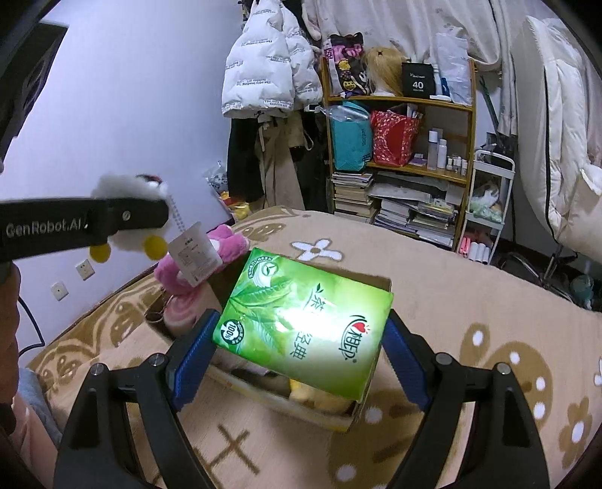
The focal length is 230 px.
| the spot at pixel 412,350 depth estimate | 0.076 m. |
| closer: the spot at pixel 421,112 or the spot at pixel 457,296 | The spot at pixel 457,296. |
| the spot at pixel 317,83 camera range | 0.846 m. |
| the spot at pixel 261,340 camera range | 0.094 m. |
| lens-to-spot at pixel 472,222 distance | 0.863 m. |
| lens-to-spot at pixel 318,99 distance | 0.889 m. |
